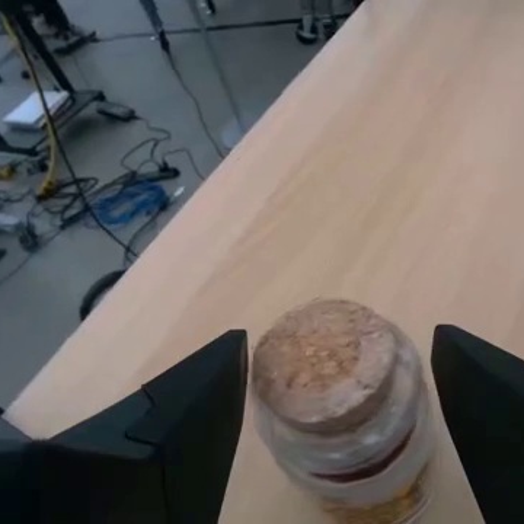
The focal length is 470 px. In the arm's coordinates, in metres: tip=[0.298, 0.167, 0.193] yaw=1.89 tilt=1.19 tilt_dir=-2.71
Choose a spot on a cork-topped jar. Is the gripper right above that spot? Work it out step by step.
Cork-topped jar: pixel (336, 386)
Spot straight below the gripper: (347, 348)
Gap right in the image ≈ 0.000 m
Gap up in the image ≈ -0.019 m
Image right, in the arm's axes = (cos(yaw), sin(yaw)) = (cos(1.89), sin(1.89)) = (-0.314, 0.949)
Image up, in the arm's axes = (-sin(yaw), cos(yaw)) = (-0.949, -0.314)
Move = gap right × image right + gap up × image up = 0.000 × (-0.314, 0.949) + (-0.019) × (-0.949, -0.314) = (0.018, 0.006) m
Goal = tip + move = (0.298, 0.167) + (0.018, 0.006) = (0.316, 0.173) m
Distance to move = √(0.018² + 0.006²) = 0.019 m
Lined up (within 0.02 m)? 0.019 < 0.02, so yes
